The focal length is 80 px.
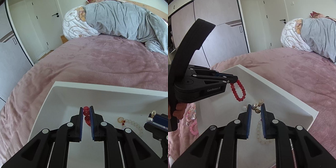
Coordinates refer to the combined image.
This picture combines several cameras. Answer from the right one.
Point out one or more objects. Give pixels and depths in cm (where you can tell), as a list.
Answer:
- pale bead bracelet (259,130)
- red bead bracelet (239,90)
- white tray (269,82): 18.0 cm

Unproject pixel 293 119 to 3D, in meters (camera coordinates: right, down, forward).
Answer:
(0.086, 0.075, 0.140)

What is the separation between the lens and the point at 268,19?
1714 millimetres

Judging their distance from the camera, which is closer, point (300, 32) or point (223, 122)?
point (223, 122)

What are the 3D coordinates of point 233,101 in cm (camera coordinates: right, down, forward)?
(-6.6, 6.5, 27.9)

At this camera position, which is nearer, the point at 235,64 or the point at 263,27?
the point at 235,64

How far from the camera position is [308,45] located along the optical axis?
54.2 cm

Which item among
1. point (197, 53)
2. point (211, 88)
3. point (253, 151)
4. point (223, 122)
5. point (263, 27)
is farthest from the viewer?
point (263, 27)

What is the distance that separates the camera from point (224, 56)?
153.1 centimetres

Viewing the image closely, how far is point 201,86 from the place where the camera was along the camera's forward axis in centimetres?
8.4

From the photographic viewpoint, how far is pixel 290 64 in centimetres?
42.1

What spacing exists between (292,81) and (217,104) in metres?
0.330

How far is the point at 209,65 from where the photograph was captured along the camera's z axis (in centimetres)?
150.7

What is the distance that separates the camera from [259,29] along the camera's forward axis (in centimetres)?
195.6

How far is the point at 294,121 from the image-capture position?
0.137 m

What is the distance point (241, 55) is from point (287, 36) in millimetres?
512

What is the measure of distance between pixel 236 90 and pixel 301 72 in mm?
335

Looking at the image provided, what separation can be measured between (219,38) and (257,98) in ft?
5.162
